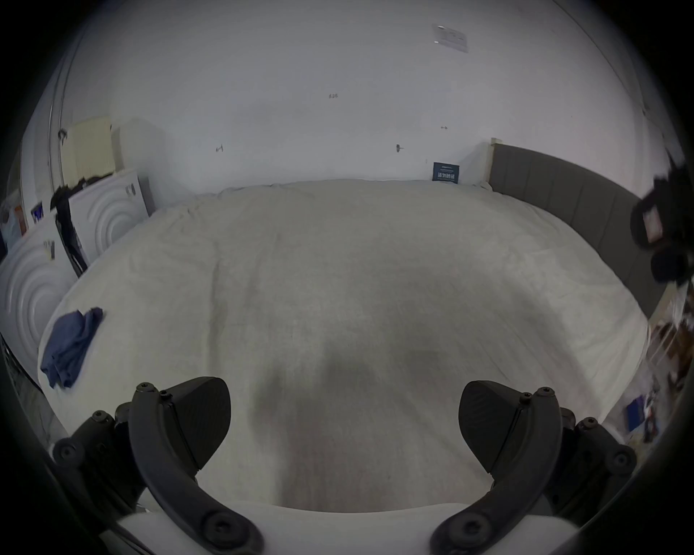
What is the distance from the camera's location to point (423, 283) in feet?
0.972

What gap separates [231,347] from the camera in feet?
0.660

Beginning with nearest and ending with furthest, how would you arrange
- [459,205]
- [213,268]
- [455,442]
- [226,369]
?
[455,442] → [226,369] → [213,268] → [459,205]

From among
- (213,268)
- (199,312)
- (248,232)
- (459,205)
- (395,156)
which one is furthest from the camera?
(395,156)

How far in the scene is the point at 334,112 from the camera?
32.16 inches

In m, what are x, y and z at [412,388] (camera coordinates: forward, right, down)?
(0.174, 0.063, 0.105)

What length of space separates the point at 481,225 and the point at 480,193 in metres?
0.519

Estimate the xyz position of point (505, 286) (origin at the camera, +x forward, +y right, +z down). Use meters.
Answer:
(0.287, 0.273, 0.014)

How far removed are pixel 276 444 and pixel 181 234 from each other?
0.599 m

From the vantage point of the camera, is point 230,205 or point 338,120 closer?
point 230,205

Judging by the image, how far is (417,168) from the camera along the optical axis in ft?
3.328

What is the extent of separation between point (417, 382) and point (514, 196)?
3.651 feet

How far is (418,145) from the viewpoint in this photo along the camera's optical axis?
0.937m

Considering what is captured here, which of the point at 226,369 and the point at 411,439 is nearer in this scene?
the point at 411,439

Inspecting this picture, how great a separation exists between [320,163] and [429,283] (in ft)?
3.115

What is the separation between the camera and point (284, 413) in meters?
0.151

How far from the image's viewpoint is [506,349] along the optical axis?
0.647ft

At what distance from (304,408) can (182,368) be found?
0.492 feet

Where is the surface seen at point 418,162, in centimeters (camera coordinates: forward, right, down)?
(99.4, 40.1, -65.2)

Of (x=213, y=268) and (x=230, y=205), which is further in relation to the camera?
(x=230, y=205)

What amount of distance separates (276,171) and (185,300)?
0.948m

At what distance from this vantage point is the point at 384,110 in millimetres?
820

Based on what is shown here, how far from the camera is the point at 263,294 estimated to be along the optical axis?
27.3 cm
